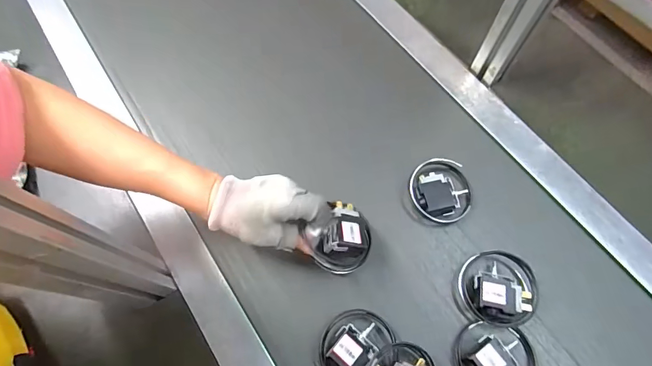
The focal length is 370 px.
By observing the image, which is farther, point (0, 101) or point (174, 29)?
point (174, 29)

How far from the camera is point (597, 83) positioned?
1.797ft

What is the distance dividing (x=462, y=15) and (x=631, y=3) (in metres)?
1.204

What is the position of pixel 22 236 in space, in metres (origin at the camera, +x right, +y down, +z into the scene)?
(-0.171, 0.030, 0.211)

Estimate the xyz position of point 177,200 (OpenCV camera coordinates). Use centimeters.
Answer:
(-14.4, 1.7, 36.2)

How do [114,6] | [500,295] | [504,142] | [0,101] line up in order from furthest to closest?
1. [114,6]
2. [504,142]
3. [500,295]
4. [0,101]

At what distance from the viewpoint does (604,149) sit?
0.503 m

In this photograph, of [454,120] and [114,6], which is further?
[114,6]

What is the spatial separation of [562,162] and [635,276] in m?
0.152

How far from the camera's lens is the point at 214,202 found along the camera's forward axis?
0.363 m

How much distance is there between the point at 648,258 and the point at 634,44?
146.9cm

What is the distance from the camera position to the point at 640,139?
18.92 inches

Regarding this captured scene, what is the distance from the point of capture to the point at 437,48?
22.03 inches

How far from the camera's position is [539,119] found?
0.525 meters

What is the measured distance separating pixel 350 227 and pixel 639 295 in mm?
342

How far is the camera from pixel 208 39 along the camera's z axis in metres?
1.555

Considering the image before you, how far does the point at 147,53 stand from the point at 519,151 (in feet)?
5.174

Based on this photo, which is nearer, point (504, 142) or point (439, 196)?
point (439, 196)

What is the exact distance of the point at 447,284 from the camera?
1.440 ft

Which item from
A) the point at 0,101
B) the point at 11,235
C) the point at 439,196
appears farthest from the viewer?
the point at 439,196

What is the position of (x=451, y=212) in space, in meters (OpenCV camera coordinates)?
(0.152, 0.036, 0.455)

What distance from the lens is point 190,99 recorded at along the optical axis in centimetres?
175.0

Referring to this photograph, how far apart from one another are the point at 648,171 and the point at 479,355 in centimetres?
32.9
